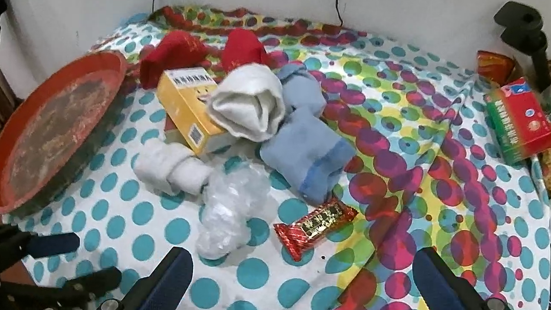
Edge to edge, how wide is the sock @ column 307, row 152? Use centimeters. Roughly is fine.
6
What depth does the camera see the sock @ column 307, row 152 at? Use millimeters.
207
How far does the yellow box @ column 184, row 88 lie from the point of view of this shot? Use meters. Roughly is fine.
0.21
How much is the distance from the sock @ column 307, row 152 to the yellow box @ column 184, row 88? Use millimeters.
125
